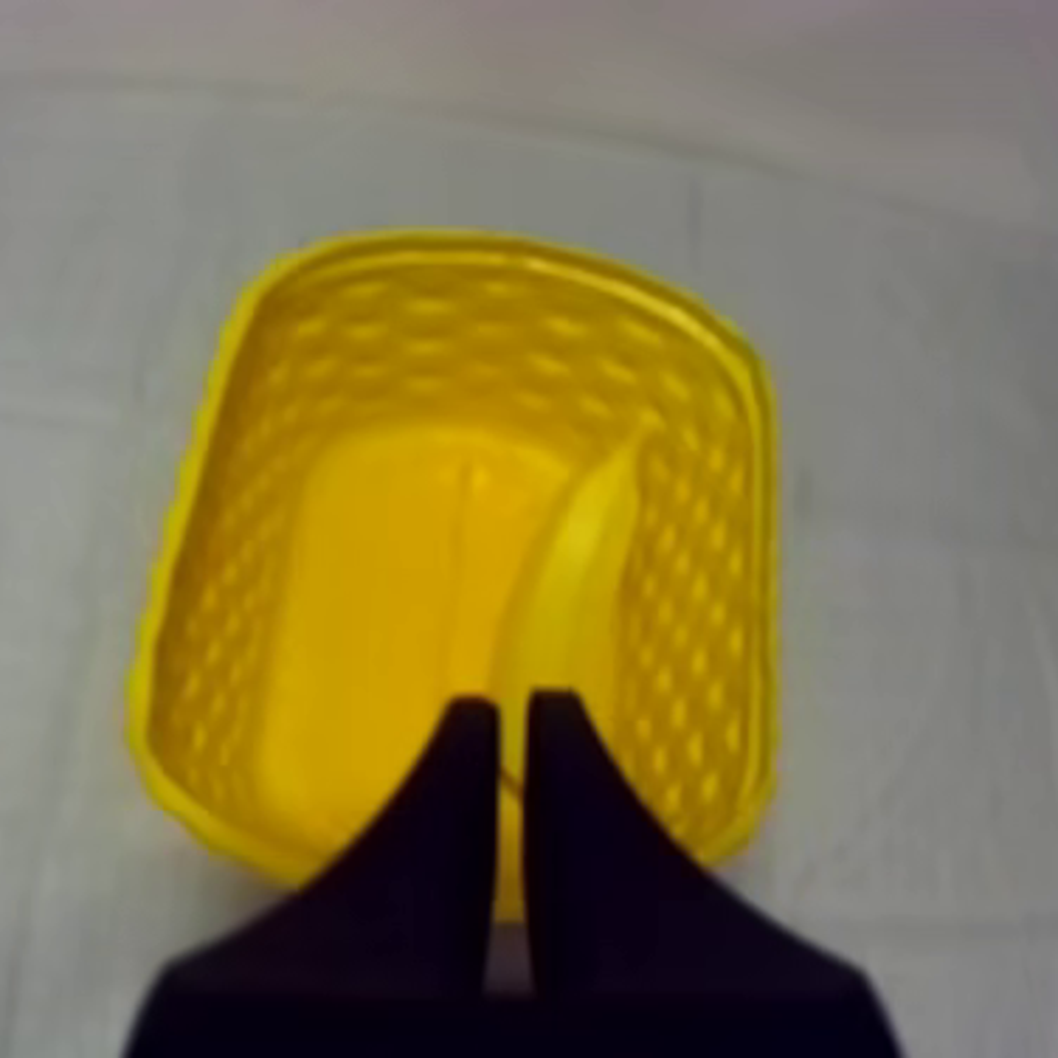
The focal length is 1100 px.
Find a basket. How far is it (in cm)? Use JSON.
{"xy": [319, 420], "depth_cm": 41.0}
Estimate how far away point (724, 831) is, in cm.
28.9
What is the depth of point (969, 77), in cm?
49.0
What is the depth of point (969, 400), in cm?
50.3
